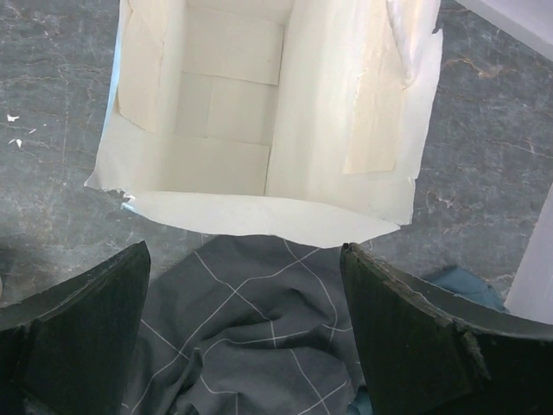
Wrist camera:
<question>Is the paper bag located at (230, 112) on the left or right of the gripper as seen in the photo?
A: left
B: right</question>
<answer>A</answer>
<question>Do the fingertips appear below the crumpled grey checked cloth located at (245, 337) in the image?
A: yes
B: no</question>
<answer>B</answer>
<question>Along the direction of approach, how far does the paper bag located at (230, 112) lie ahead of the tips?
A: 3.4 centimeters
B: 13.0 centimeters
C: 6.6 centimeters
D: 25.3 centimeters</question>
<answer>D</answer>
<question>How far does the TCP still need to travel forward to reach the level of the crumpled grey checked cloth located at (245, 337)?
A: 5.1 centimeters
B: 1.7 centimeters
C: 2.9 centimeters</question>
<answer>A</answer>
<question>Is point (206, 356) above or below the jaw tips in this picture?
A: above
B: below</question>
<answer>B</answer>
